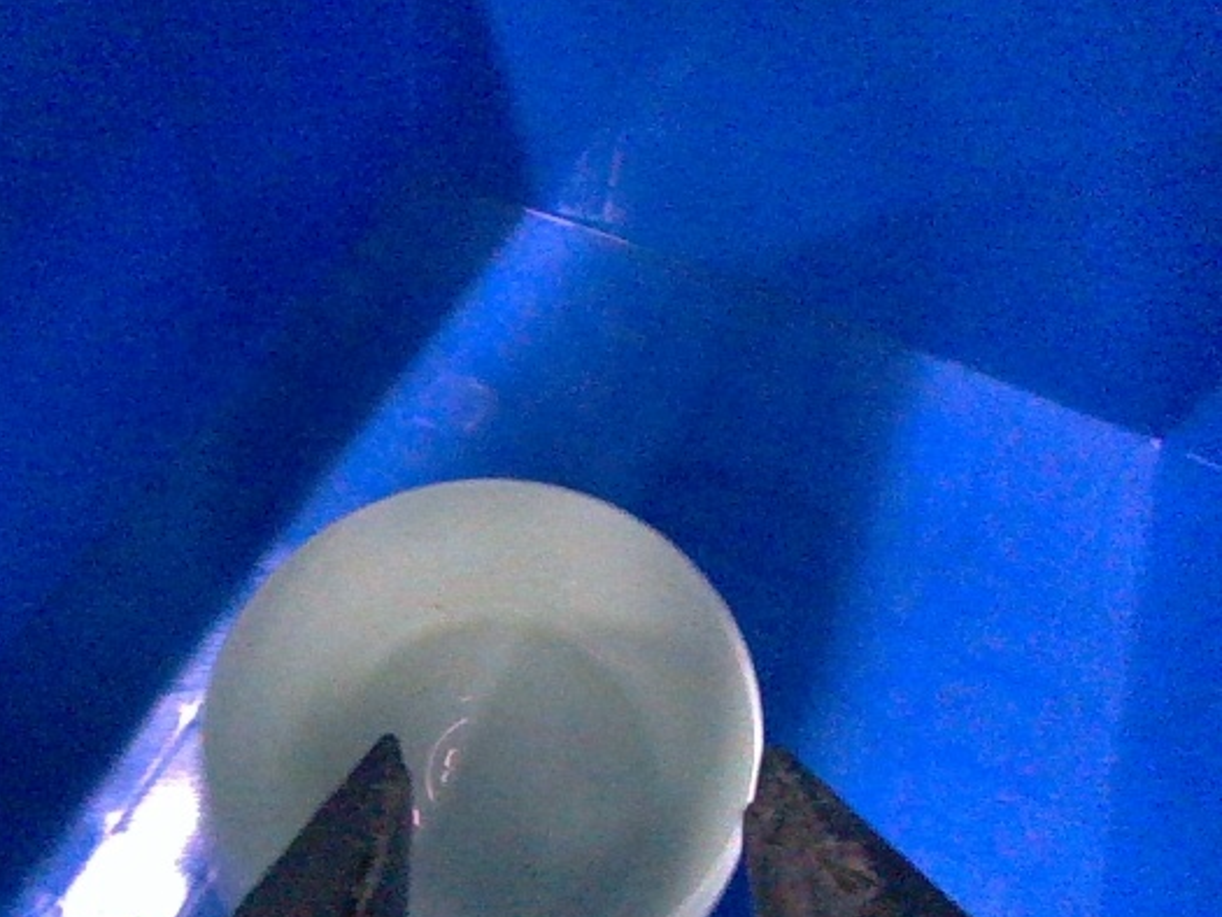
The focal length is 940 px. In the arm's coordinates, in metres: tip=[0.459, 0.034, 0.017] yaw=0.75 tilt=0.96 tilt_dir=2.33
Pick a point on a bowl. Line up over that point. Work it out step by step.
Bowl: pixel (557, 671)
Spot straight below the gripper: (550, 881)
Error right in the image ≈ 0.002 m
Error up in the image ≈ 0.051 m
Image right, in the arm's axes = (cos(yaw), sin(yaw)) = (cos(0.75), sin(0.75)) = (0.732, 0.682)
Image up, in the arm's axes = (-sin(yaw), cos(yaw)) = (-0.682, 0.732)
Move = error right · image right + error up · image up = 0.002 · (0.732, 0.682) + 0.051 · (-0.682, 0.732) = (-0.033, 0.039) m
Goal = tip + move = (0.459, 0.034) + (-0.033, 0.039) = (0.426, 0.073) m
Length of the move = √((-0.033)² + 0.039²) = 0.051 m
Lined up to begin with (within 0.02 m)? 0.051 ≥ 0.02, so no
